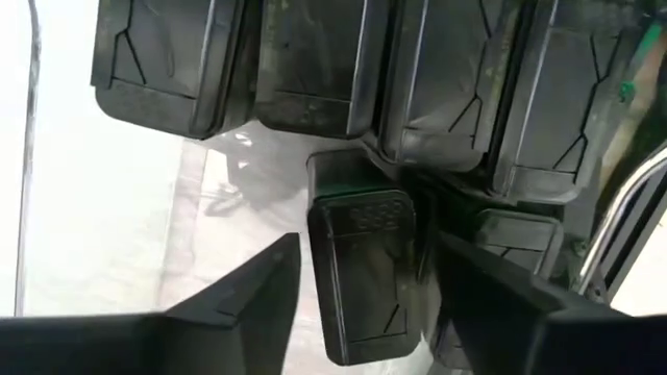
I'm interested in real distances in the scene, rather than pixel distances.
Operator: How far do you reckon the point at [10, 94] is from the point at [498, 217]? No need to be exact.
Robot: They're about 8 in apart.
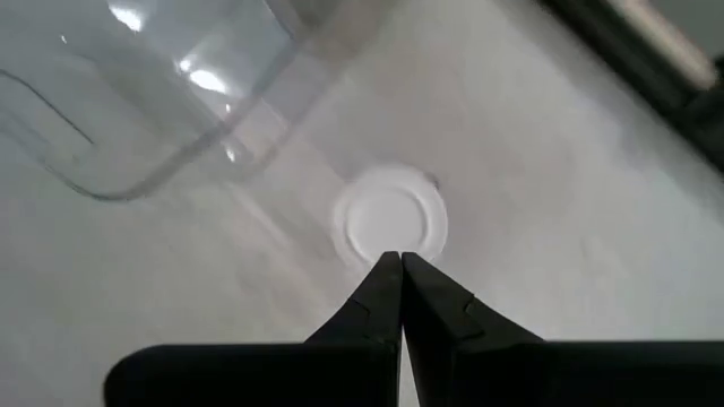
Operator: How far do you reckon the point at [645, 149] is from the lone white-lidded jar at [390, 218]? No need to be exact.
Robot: They're about 8 in apart.
